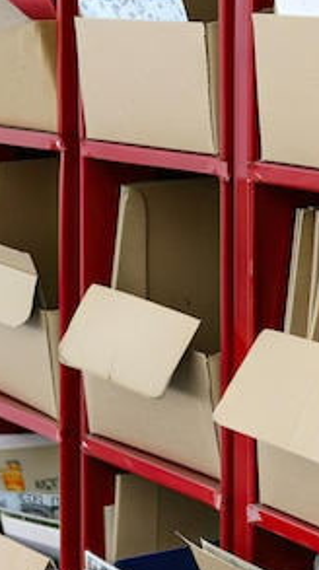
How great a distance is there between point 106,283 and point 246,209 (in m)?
0.43

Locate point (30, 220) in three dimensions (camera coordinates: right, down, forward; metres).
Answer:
(-0.21, -0.10, 2.63)

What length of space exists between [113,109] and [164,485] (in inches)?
20.2

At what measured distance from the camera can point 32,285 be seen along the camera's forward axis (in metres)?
2.37

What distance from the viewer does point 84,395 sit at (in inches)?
92.7

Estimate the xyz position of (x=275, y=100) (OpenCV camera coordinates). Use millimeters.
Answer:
(133, -212, 1869)

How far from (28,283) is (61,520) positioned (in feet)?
1.16

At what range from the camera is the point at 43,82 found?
2.34m

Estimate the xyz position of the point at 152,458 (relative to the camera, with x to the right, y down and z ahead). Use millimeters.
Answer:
(-9, 234, 2237)

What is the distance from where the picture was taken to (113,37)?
2143 millimetres

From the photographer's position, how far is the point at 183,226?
7.55ft

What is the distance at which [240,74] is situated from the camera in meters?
1.96

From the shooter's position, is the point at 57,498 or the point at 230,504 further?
the point at 57,498

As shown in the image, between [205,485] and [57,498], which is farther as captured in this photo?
[57,498]

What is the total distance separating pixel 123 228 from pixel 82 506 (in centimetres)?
43

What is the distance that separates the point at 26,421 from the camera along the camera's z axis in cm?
248

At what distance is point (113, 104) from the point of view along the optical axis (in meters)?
2.18

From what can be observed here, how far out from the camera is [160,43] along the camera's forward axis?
6.79 feet

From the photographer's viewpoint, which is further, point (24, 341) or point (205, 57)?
point (24, 341)

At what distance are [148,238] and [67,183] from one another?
0.52ft

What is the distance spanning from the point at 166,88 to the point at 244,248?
245 millimetres
